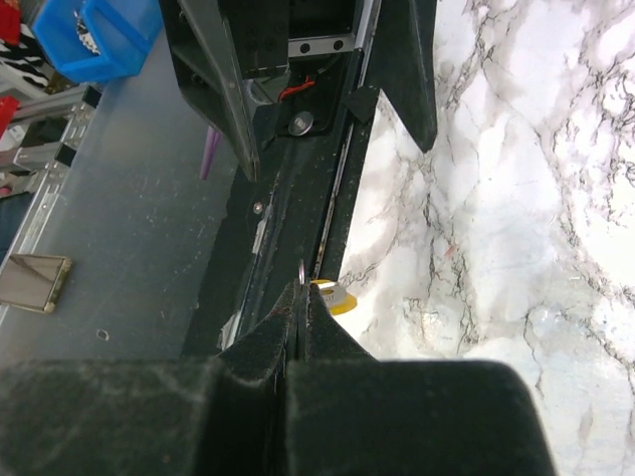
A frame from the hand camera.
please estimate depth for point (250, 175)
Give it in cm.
16.9 cm.

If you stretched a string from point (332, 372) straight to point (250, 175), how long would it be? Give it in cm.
14.4 cm.

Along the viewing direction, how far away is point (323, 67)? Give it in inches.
17.0 in.

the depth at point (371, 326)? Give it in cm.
31.1 cm.

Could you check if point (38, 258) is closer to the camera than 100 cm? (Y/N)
Y.

